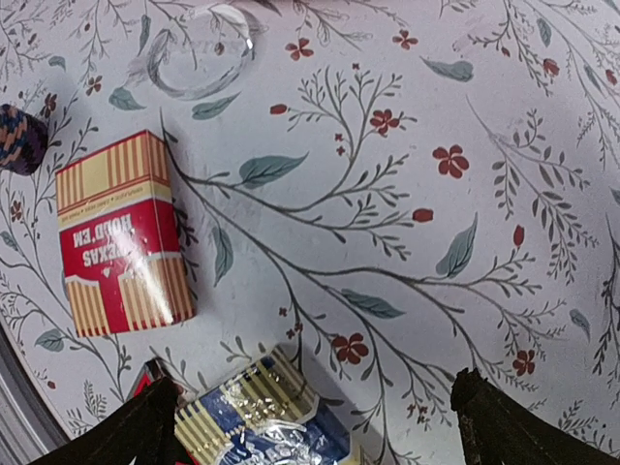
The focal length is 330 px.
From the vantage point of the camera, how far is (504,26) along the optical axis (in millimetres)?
140

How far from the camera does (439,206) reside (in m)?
0.14

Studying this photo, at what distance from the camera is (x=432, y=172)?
140 millimetres

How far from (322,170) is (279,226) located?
0.03 metres

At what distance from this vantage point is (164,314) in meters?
0.13

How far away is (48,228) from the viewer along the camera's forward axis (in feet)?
0.53

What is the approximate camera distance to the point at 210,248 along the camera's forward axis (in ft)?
0.48

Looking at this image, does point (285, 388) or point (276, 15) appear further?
point (276, 15)

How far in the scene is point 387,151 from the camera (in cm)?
14.3

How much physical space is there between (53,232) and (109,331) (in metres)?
0.08

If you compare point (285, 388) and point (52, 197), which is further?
point (52, 197)

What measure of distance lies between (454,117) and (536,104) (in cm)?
5.1

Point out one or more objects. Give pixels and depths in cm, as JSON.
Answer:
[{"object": "blue card deck", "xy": [262, 426], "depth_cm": 11.9}]

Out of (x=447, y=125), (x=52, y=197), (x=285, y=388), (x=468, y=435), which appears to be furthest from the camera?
(x=52, y=197)

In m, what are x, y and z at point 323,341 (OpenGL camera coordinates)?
(0.005, -0.049, -0.140)

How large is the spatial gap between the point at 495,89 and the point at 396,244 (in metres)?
0.10

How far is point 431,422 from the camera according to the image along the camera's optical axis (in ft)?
0.43

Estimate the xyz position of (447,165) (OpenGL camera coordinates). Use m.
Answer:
(0.061, 0.030, -0.140)
